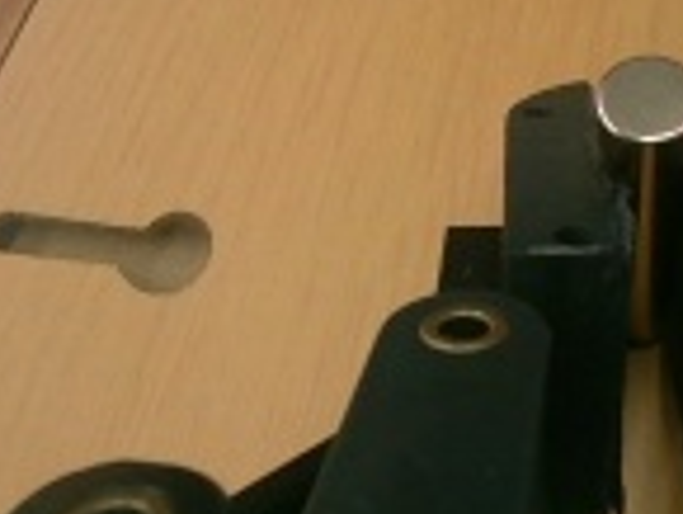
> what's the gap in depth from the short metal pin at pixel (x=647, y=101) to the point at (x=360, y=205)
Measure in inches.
Approx. 1.1 inches
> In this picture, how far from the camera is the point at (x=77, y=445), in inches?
Approx. 4.4 inches
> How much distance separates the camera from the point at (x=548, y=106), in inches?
Approx. 3.9 inches
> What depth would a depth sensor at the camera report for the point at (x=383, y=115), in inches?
Approx. 4.7 inches
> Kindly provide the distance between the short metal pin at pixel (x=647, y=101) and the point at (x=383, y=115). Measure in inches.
Approx. 1.6 inches
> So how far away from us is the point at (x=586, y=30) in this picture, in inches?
Approx. 4.7 inches
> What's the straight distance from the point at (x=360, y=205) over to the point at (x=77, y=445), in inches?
Approx. 1.5 inches
